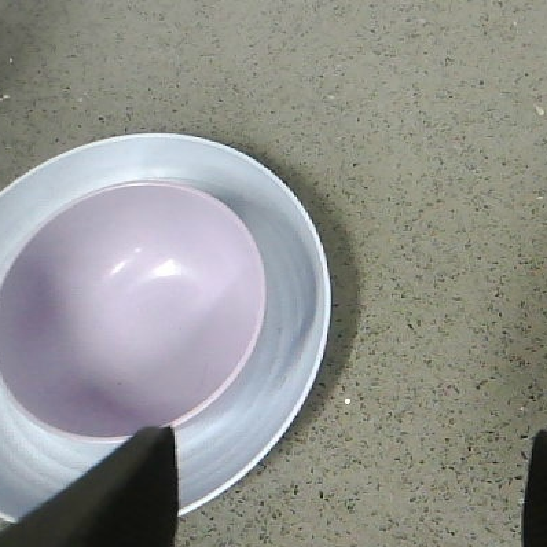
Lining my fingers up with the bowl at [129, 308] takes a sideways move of 126 millimeters to the left.
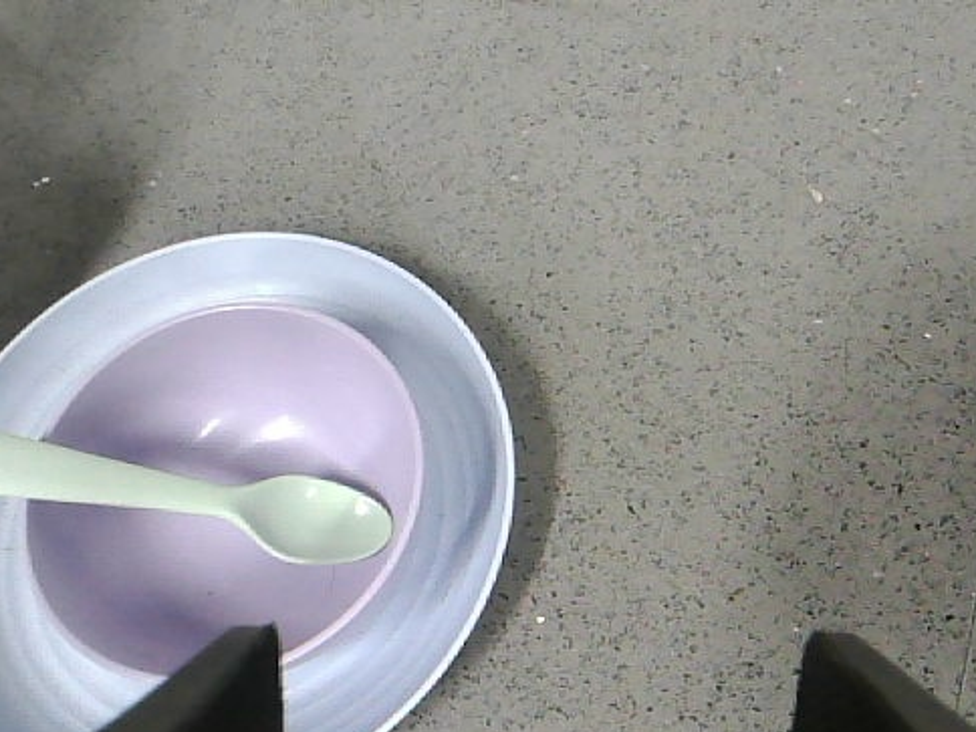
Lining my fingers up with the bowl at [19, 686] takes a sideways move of 185 millimeters to the left.
